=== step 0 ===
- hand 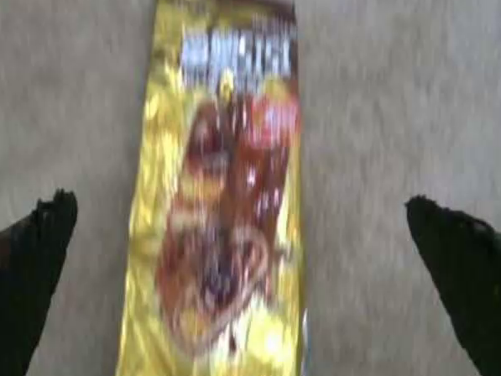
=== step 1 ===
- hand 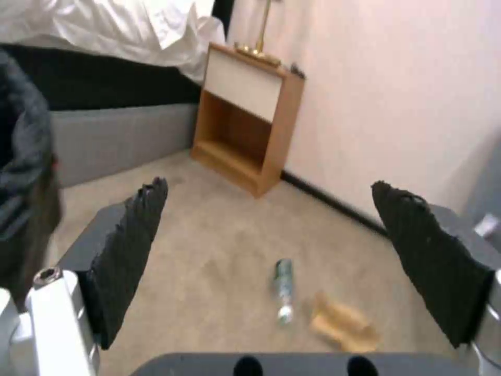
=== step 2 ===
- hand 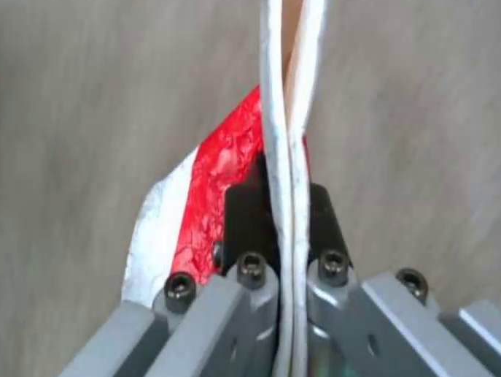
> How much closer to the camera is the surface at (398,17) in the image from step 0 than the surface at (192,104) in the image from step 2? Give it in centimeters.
7.4 cm
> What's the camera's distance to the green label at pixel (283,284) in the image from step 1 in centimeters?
72.1 cm
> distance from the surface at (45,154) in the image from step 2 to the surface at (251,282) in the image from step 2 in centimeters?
27.3 cm
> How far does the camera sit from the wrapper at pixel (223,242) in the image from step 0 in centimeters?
15.1 cm
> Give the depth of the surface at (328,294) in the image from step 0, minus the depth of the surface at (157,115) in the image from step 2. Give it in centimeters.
-14.4 cm
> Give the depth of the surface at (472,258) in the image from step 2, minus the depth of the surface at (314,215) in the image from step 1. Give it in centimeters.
-95.3 cm
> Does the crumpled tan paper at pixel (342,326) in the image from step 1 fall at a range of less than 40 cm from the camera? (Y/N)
N
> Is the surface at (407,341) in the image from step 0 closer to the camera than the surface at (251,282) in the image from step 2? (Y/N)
N
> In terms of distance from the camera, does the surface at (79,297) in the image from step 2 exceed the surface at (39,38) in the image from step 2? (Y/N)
N
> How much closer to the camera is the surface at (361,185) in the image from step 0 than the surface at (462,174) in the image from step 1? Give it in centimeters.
89.7 cm
